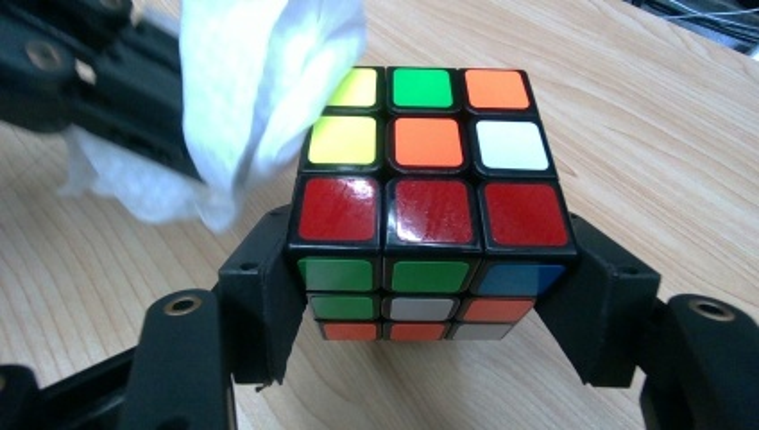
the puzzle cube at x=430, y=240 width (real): 2.0 in
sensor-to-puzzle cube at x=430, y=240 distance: 2.6 in
